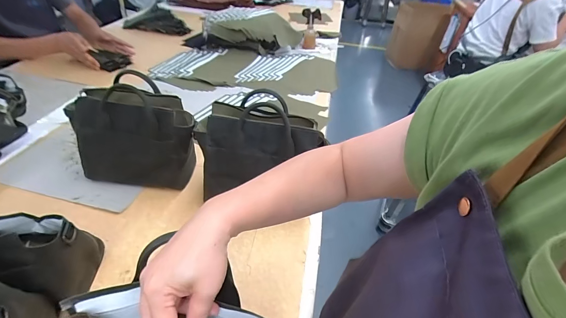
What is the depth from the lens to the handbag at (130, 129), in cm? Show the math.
Opposite edges: (69, 122), (195, 122)
Real span parallel to the image plane ≈ 29.0 cm
Span in pixels = 195 − 69 = 126 px
Focal length ≈ 290 px
Depth = focal length × real span / span in pixels = 290 × 29.0 / 126 = 66.7 cm
